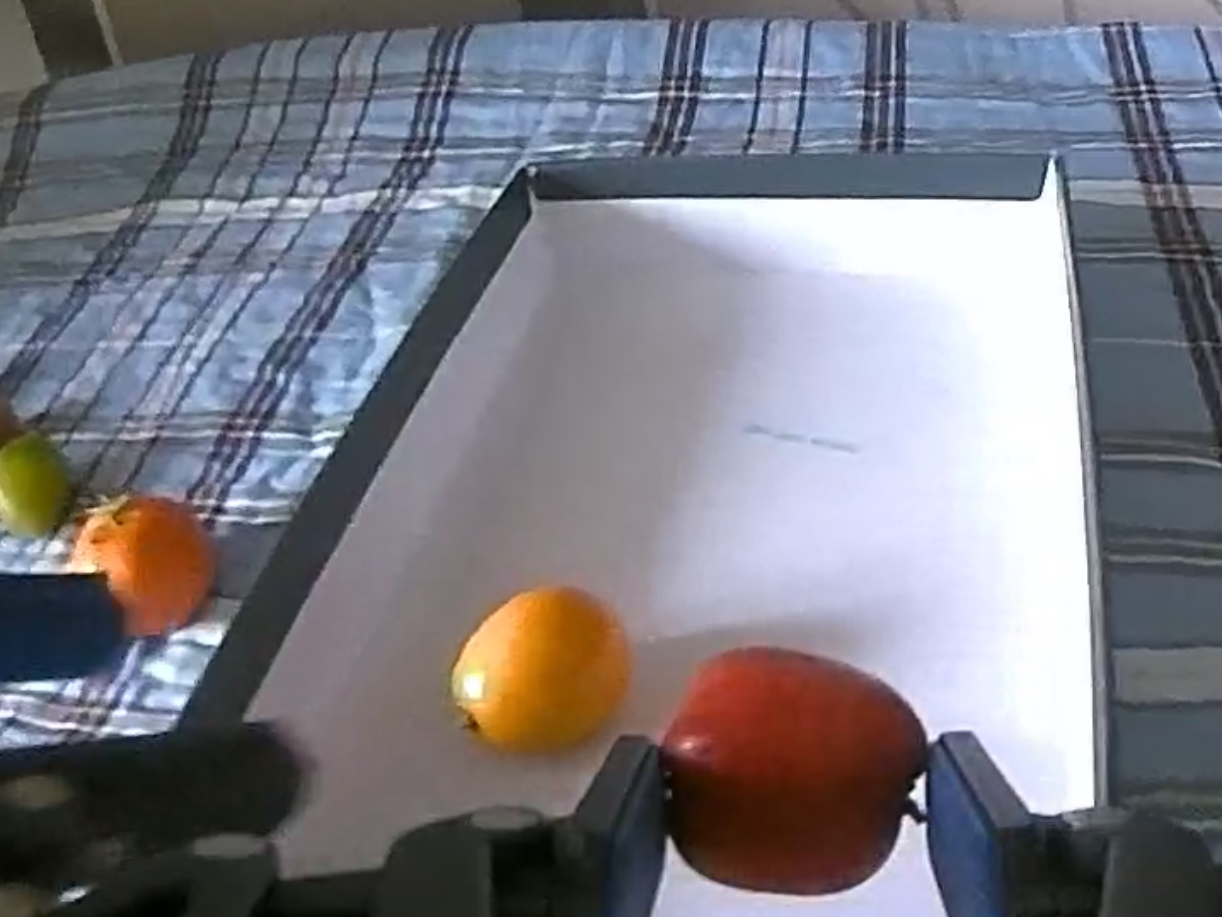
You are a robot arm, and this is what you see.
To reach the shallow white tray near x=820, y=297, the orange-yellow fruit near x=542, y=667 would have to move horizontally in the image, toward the right.
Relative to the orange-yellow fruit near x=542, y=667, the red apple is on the right in the image.
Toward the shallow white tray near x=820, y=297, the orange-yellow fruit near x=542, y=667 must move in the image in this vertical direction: up.
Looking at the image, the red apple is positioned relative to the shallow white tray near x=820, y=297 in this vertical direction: down.
